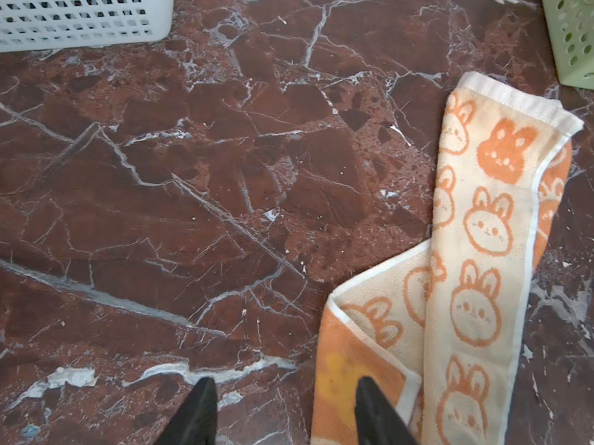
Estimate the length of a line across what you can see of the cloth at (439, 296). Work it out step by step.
Actual size: about 15.8 cm
Edge pixels: (355, 277), (523, 315)
Size in the image = sqrt((523 - 355)^2 + (315 - 277)^2) = 172 px
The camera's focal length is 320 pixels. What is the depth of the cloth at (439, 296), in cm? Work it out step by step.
Distance from the camera = focal length * actual size / size in the image = 320 * 15.8 / 172 = 29.4 cm
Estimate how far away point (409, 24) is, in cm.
36.2
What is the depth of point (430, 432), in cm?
25.0
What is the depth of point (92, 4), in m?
0.246
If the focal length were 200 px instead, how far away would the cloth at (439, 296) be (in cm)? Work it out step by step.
Distance from the camera = focal length * actual size / size in the image = 200 * 15.8 / 172 = 18.4 cm
